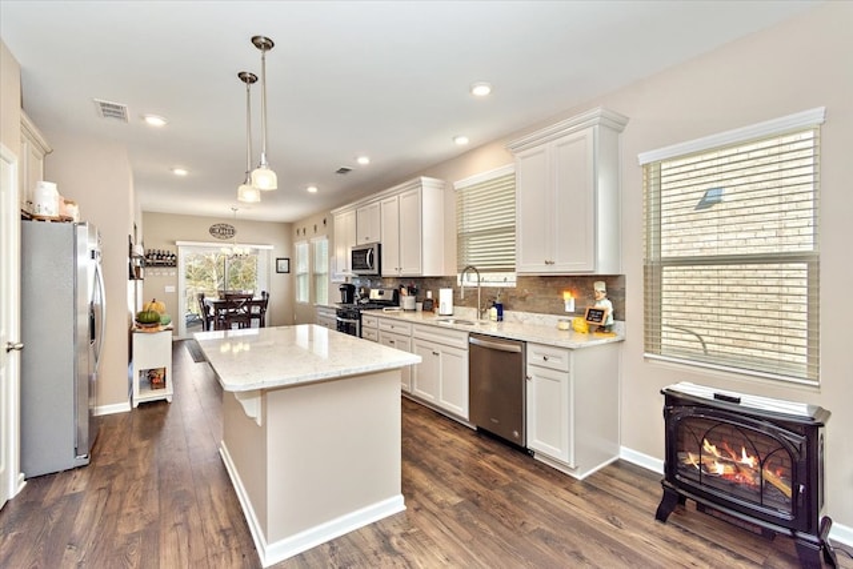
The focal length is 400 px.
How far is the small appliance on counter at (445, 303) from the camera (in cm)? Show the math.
Edge pixels: (445, 287), (445, 316)
Real span ~ 29.9 cm
Span in the image = 316 - 287 = 29 px
Depth = focal length * real span / span in the image = 400 * 29.9 / 29 = 412.4 cm
